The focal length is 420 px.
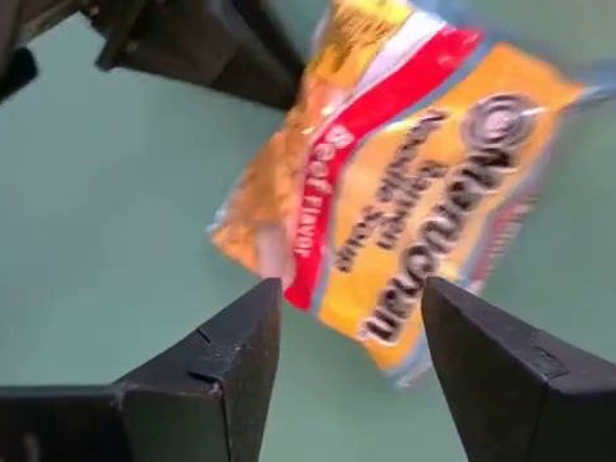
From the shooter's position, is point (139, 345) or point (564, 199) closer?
point (564, 199)

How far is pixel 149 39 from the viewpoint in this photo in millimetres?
161

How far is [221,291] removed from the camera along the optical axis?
0.705 feet

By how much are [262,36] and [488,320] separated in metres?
0.164

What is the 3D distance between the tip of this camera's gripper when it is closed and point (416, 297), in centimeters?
4.2

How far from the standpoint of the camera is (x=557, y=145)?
151 millimetres

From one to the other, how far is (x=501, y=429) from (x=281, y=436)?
0.143 m

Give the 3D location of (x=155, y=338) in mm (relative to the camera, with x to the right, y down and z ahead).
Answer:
(-83, 59, 232)

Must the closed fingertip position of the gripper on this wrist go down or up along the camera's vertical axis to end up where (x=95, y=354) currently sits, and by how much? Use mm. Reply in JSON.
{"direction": "down", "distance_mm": 55}

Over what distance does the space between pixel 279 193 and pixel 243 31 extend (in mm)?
64

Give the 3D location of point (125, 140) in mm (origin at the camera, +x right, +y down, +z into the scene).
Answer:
(-111, -55, 259)

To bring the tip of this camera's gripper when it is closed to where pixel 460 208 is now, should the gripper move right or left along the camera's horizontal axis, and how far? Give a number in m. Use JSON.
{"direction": "right", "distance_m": 0.036}

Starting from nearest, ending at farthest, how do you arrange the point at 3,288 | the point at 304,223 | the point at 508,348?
the point at 508,348
the point at 304,223
the point at 3,288

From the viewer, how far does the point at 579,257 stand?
145 millimetres

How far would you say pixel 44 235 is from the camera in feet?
0.935

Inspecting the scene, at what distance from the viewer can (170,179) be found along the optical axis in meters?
0.239

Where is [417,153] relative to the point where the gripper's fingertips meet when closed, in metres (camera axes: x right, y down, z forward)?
(0.022, -0.045, 0.031)

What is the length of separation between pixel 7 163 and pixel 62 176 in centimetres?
6.7

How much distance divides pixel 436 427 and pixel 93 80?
0.936 ft

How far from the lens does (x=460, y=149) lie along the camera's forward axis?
0.437 ft

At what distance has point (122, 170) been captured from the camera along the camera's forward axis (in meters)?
0.257

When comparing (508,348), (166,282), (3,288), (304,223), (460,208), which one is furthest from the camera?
(3,288)

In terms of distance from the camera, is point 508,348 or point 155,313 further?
point 155,313

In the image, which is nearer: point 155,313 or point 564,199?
point 564,199

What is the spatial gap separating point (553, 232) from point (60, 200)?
0.286 m

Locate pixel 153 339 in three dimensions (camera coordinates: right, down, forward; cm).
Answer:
(-8.5, 6.0, 23.3)

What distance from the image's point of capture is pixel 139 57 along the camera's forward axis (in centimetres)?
16.6
